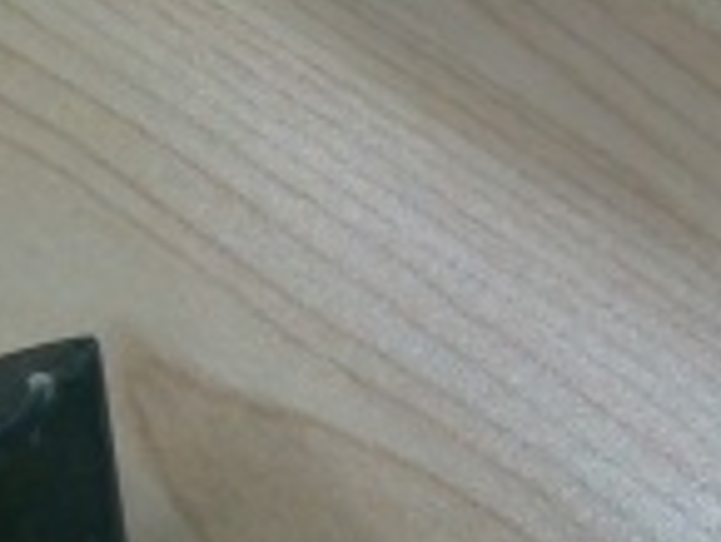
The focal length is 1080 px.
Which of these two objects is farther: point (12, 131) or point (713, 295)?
point (12, 131)

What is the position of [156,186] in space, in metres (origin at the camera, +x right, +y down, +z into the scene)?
(-0.021, -0.009, 0.123)

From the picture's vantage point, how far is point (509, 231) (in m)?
0.113

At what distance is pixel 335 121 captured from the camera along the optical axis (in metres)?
0.123

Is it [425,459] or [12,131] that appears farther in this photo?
[12,131]

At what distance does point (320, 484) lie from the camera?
4.06 inches

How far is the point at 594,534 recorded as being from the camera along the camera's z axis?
0.096m

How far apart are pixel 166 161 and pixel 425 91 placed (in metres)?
0.029

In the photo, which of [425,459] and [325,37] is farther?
[325,37]

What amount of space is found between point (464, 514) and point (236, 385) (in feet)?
0.086

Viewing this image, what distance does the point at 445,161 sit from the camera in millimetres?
118

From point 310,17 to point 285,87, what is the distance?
1.0 cm

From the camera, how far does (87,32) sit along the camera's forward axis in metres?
0.135

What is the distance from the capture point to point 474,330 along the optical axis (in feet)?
0.355

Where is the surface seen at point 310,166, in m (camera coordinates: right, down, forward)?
(-0.005, -0.011, 0.121)

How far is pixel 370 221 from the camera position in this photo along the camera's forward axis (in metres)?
0.116

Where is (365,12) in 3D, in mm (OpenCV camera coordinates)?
(1, -30, 130)

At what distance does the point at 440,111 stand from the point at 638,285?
0.031 m

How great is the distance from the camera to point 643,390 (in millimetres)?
102

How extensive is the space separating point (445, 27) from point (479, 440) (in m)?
0.051
